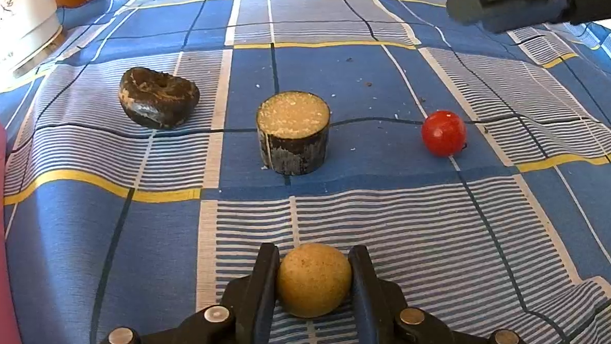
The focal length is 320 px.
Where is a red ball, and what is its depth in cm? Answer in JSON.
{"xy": [443, 133], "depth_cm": 15.9}
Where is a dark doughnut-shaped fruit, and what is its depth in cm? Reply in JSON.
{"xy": [158, 96], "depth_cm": 15.4}
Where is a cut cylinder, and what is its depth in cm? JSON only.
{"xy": [294, 140], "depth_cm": 14.0}
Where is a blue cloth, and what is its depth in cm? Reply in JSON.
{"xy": [365, 80], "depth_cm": 22.2}
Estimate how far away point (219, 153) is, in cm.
16.3
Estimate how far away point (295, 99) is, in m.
0.156
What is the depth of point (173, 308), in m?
0.104
